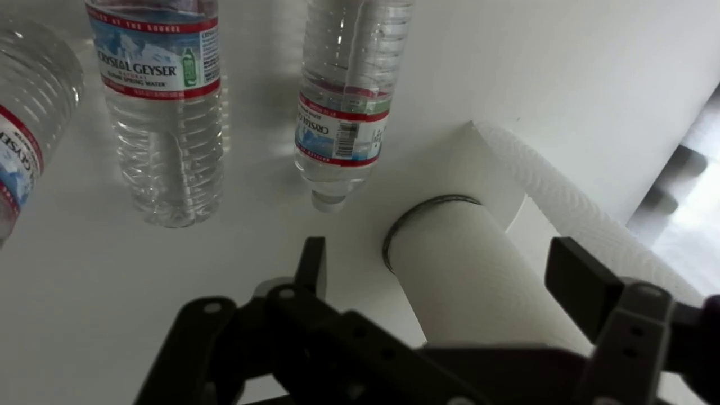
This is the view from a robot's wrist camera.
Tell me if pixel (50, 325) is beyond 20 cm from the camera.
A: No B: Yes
B
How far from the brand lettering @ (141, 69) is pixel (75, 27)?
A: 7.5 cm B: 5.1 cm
A
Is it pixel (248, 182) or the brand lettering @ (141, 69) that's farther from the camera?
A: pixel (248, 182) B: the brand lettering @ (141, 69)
A
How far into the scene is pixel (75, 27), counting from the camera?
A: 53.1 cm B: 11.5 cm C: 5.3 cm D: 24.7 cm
D
